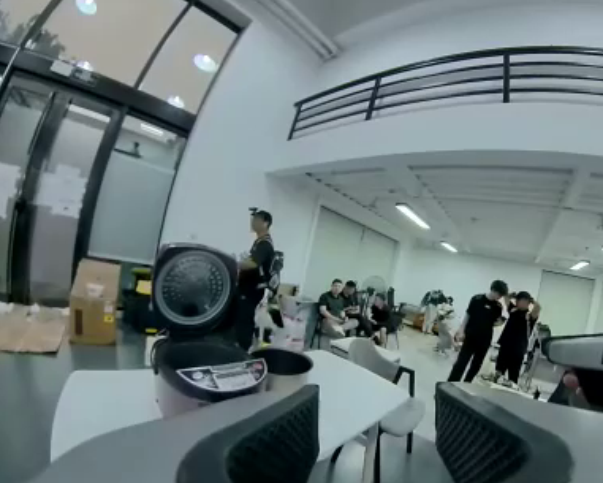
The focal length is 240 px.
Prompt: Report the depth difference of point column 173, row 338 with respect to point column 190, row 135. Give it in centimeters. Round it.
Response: About -248 centimetres

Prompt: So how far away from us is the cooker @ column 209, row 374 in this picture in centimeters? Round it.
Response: About 48 centimetres

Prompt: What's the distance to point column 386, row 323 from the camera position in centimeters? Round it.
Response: About 378 centimetres

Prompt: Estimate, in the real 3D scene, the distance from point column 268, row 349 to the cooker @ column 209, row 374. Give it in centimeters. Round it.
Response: About 42 centimetres

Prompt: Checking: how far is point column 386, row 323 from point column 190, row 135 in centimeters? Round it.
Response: About 414 centimetres

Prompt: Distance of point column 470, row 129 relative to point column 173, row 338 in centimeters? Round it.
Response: About 223 centimetres

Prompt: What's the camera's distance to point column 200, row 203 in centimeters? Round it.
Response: About 330 centimetres

